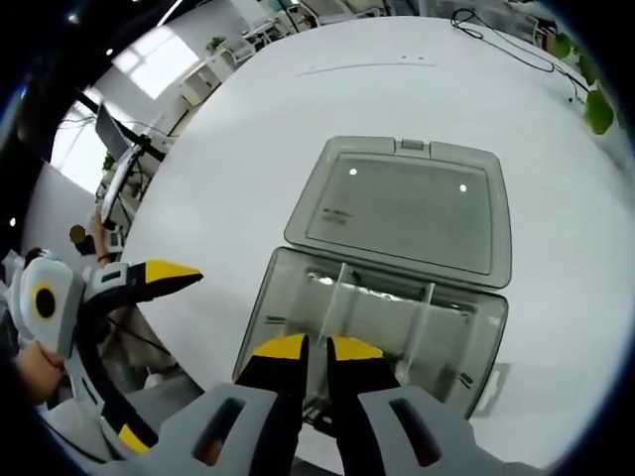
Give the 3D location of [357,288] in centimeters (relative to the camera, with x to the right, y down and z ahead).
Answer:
(3.1, 3.6, 16.0)

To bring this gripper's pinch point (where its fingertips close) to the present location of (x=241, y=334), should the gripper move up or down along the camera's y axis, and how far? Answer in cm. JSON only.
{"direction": "down", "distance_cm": 3.1}

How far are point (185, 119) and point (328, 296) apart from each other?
4926 mm

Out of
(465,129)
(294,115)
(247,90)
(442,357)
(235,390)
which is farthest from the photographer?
(247,90)

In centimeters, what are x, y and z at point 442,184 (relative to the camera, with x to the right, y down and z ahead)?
(9.7, -4.5, 14.0)

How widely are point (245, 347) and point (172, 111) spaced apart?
16.705 ft

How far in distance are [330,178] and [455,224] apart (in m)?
0.11

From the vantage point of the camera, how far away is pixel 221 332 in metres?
0.20

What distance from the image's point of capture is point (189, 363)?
0.20m

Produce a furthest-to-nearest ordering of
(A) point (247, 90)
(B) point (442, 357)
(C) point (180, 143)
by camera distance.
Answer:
1. (C) point (180, 143)
2. (A) point (247, 90)
3. (B) point (442, 357)

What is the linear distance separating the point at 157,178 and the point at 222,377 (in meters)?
0.58

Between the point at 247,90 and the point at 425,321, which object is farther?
the point at 247,90

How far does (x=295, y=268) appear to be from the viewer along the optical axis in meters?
0.16

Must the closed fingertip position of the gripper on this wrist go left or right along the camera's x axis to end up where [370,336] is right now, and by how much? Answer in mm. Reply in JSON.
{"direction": "right", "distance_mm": 35}

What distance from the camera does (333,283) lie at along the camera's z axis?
16.9 centimetres

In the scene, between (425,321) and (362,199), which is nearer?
(425,321)

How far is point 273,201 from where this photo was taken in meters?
0.23

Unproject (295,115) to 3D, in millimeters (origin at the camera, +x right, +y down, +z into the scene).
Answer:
(-36, -195, 279)

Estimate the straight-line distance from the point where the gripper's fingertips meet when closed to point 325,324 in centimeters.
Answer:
3.4

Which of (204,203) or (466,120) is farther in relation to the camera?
(204,203)

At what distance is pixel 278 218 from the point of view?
216 millimetres

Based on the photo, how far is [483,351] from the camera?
102 mm

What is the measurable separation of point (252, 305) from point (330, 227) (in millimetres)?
110

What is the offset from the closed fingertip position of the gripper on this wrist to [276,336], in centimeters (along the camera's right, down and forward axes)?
(-3.9, 1.6, 3.4)

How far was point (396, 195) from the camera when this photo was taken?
0.494 feet

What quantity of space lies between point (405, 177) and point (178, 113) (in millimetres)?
5124

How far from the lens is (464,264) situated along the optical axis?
112 millimetres
